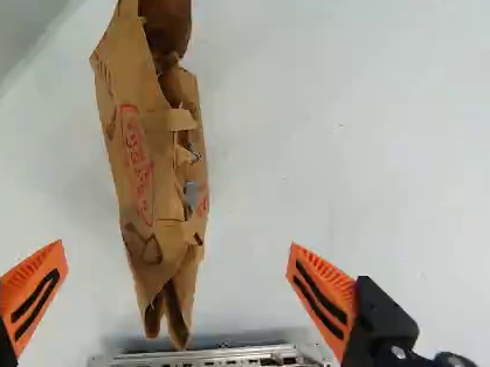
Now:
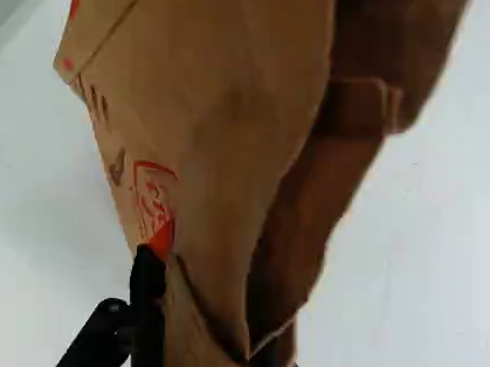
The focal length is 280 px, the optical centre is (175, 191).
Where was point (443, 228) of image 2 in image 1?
[369, 174]
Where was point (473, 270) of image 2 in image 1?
[397, 208]
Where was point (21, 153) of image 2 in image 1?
[53, 127]
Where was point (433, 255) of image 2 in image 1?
[363, 196]
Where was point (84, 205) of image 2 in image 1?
[99, 165]
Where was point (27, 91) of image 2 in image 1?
[58, 81]
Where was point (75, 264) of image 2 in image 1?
[92, 212]
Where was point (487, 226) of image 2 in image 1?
[403, 172]
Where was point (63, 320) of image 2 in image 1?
[84, 259]
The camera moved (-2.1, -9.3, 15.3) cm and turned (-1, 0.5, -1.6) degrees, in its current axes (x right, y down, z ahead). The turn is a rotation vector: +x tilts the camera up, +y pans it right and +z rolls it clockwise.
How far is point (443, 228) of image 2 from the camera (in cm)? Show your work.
Same point in image 1: (369, 174)
Lens distortion: too large to triangulate
Depth: about 43.4 cm
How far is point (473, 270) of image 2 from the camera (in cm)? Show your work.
Same point in image 1: (397, 208)
Lens distortion: too large to triangulate
Depth: about 45.5 cm
